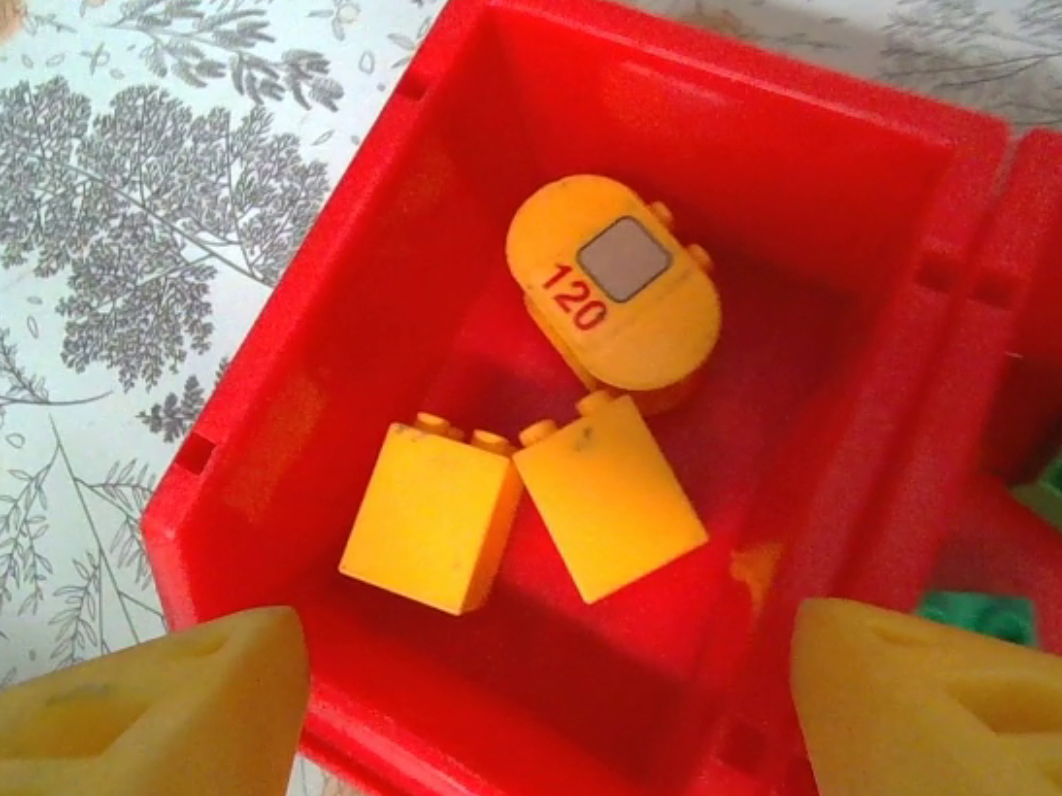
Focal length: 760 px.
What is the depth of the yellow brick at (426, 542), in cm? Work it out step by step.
Real size ≈ 3.9 cm
Endpoints: (407, 597), (463, 442)
Size in the image = √((463 − 407)² + (597 − 442)²) = 165 px
Distance = focal length × real size ÷ size in the image = 760 × 3.9 ÷ 165 = 18.0 cm
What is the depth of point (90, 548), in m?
0.230
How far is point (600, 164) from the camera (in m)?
0.203
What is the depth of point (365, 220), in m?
0.159
